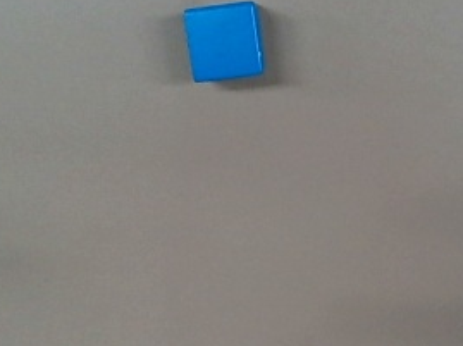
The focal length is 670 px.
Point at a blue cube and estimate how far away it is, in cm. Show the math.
Position in the image: (222, 40)
Endpoints: (220, 3), (230, 82)
Size in pixels = √((230 - 220)² + (82 - 3)²) = 80 px
True size ≈ 5.3 cm
Distance = focal length · true size / size in pixels = 670 · 5.3 / 80 = 44.4 cm
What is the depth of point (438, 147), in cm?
52.8
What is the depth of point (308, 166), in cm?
53.5
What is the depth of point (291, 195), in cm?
54.3
